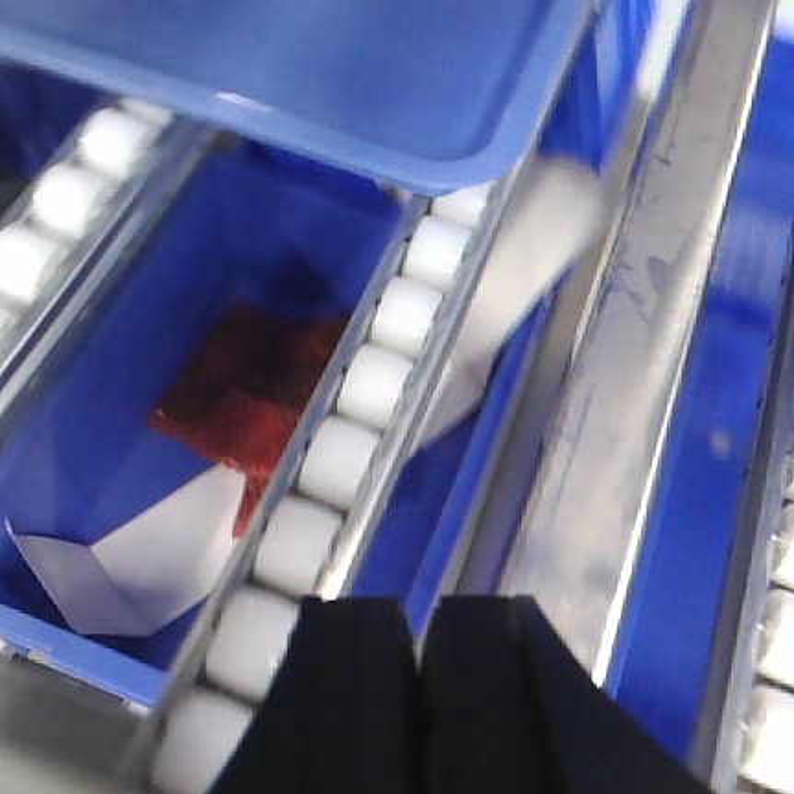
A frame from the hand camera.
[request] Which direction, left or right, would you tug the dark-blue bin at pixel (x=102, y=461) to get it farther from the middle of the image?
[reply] left
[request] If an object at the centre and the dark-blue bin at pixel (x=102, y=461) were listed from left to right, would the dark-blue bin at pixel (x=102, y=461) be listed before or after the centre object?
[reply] before
